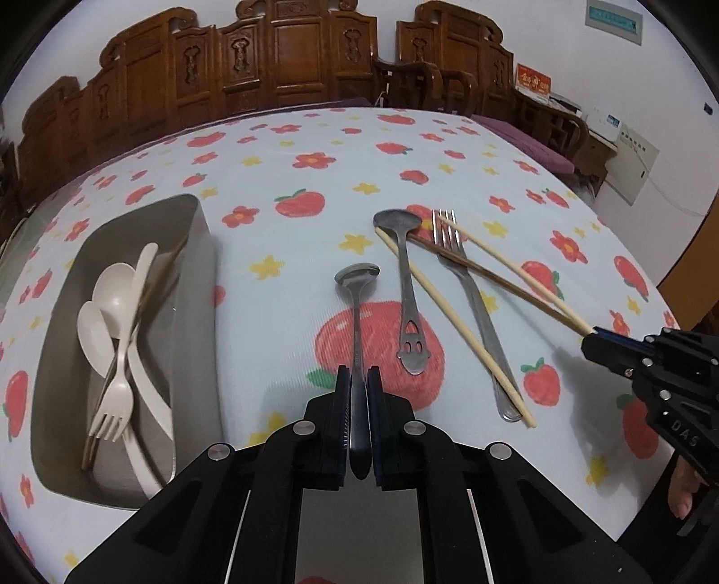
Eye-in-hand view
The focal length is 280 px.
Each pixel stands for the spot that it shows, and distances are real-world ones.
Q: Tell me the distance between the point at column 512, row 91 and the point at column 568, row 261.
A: roughly 1504mm
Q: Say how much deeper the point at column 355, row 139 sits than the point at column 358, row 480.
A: roughly 258mm
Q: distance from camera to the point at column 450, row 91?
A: roughly 707mm
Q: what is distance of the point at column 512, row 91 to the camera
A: roughly 1001mm
